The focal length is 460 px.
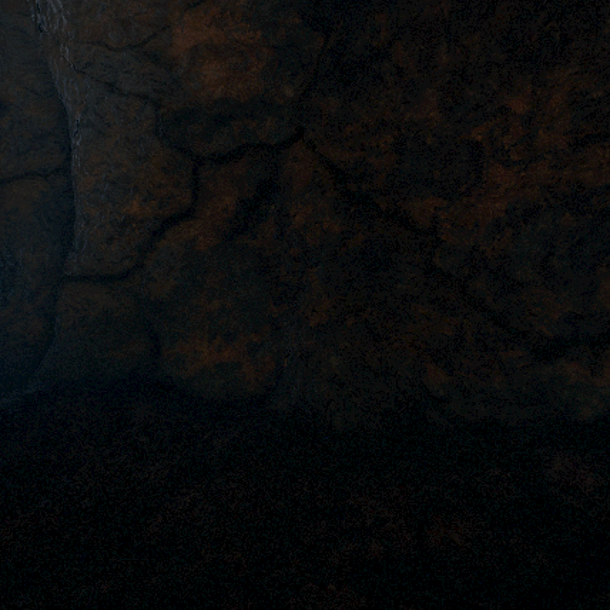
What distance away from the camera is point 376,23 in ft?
12.8

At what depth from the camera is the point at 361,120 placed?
4.13 metres

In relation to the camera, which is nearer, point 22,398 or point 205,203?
point 22,398

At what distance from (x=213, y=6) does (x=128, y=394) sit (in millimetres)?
3738

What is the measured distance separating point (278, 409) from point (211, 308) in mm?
1368

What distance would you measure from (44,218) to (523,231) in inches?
206

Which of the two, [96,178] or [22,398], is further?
[96,178]

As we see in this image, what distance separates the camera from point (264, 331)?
14.8 feet

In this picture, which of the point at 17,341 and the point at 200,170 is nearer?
the point at 200,170

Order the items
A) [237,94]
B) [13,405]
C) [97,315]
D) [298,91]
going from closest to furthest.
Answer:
[13,405] < [298,91] < [237,94] < [97,315]

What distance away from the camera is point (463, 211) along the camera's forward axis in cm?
419

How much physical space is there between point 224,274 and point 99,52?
2658 millimetres

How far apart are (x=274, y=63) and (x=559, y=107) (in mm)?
2571

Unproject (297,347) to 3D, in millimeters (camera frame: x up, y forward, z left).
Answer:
(-369, 4110, 77)

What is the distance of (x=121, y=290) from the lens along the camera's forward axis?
496 centimetres

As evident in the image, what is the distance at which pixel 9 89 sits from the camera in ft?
16.7

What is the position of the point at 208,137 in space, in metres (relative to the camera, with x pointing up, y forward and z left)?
(1.73, 4.60, 1.00)

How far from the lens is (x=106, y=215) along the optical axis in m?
4.94

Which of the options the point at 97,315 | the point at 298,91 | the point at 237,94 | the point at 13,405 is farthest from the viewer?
the point at 97,315

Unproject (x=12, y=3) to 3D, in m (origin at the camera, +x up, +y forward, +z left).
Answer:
(3.24, 4.68, 3.15)

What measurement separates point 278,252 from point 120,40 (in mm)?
2696

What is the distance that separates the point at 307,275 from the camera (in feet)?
14.1

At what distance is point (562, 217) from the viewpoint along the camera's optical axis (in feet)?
13.2
